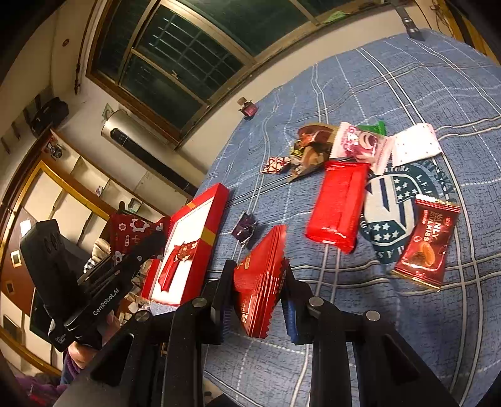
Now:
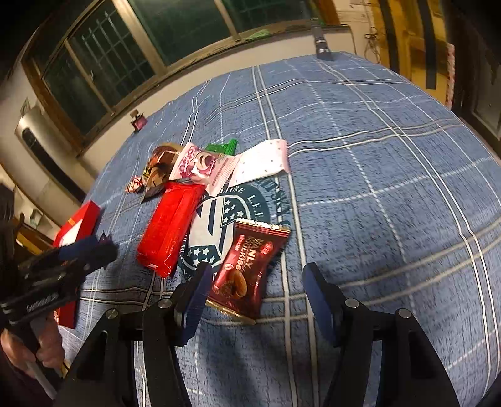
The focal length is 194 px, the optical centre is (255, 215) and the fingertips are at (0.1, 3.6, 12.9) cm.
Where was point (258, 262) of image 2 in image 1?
[443, 234]
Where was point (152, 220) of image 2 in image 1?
[320, 198]
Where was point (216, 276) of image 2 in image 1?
[404, 249]
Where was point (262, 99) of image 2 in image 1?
[392, 83]
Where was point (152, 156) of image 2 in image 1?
[300, 135]
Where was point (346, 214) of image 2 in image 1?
[491, 195]
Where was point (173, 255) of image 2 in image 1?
[353, 231]
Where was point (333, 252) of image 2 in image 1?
[487, 227]
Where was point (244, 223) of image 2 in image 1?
[422, 200]
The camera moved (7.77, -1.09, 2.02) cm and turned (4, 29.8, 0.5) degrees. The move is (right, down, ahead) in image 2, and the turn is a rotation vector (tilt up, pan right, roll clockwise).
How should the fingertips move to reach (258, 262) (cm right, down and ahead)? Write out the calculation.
Match in image 1: (443, 234)
Lens distortion: too large to triangulate
Estimated depth ≈ 13.4 cm
Right of the camera = (x − centre x) × depth / focal length = (258 − 255) × 13.4 / 194 = 0.2 cm
Down from the camera = (y − centre y) × depth / focal length = (262 − 215) × 13.4 / 194 = 3.2 cm
From the fingertips = (right, down, depth) − fingertips = (0.2, 3.2, 13.4) − (0.1, 3.6, 12.9) = (0.1, -0.4, 0.5) cm
Is that point where the fingertips would close? maybe
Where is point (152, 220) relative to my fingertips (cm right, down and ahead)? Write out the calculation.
Match in image 1: (320, 198)
Lens distortion: too large to triangulate
Estimated depth ≈ 19.9 cm
Right of the camera ≈ -11.8 cm
Down from the camera ≈ 0.5 cm
From the fingertips = (right, down, depth) − fingertips = (-11.8, 0.5, 19.9) − (0.1, 3.6, 12.9) = (-11.9, -3.1, 7.0) cm
Is that point where the fingertips would close? no
